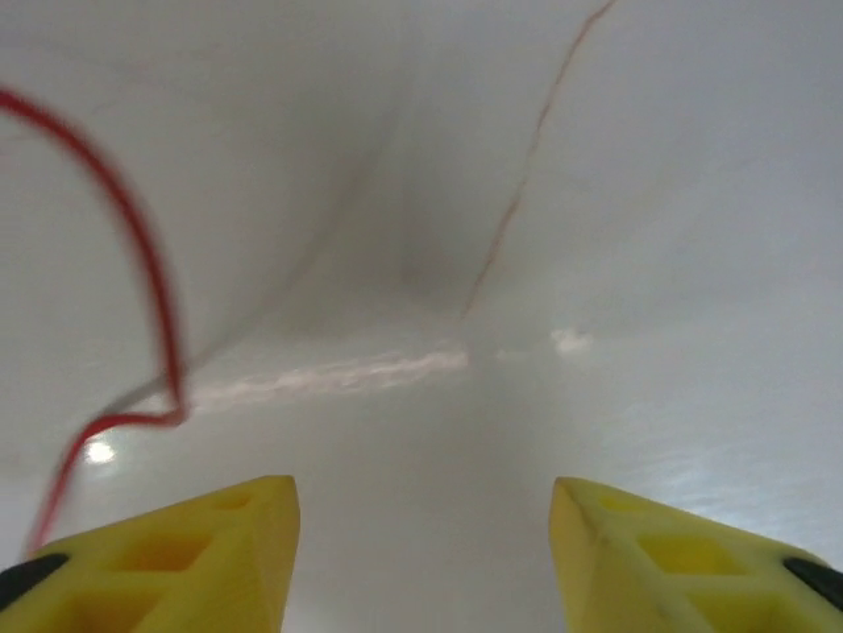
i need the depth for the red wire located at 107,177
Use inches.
From the viewpoint of this photo, the red wire located at 107,177 is 4 in away.

